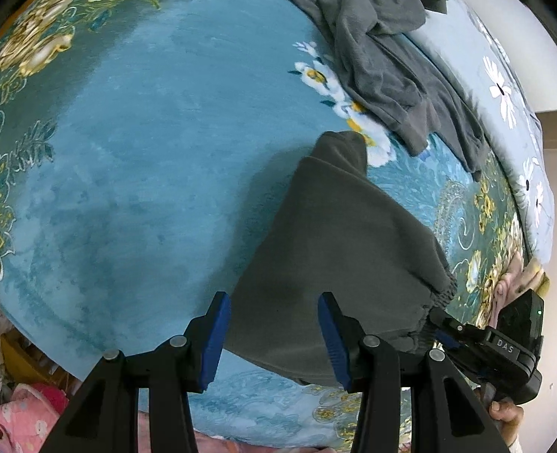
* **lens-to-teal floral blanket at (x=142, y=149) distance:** 18.6 centimeters
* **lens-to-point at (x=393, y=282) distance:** 17.3 centimeters
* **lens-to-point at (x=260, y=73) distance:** 21.6 centimeters
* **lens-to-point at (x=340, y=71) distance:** 23.5 centimeters
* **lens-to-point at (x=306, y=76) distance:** 23.1 centimeters
